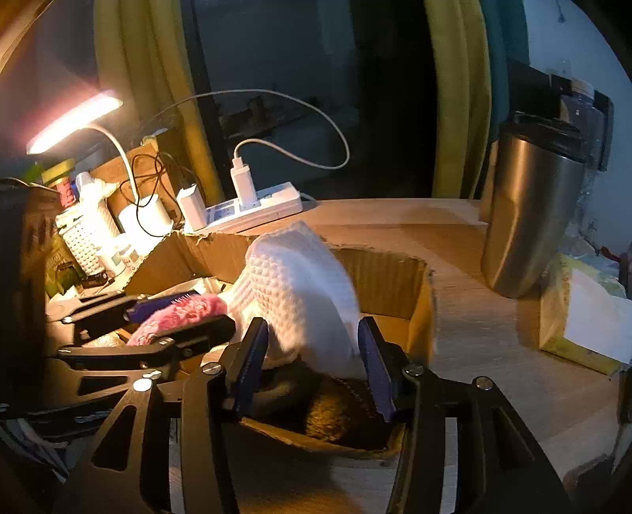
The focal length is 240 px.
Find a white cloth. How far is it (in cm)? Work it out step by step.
Pixel: (292, 282)
Opposite edges: (265, 234), (315, 370)
Apparent size = sqrt((315 - 265)^2 + (370 - 234)^2) = 145 px
True size ≈ 7.7 cm
Distance from the camera = focal length * true size / apparent size = 240 * 7.7 / 145 = 12.7 cm
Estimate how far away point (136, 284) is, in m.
0.20
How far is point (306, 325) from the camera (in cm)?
11.5
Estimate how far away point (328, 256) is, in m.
0.14
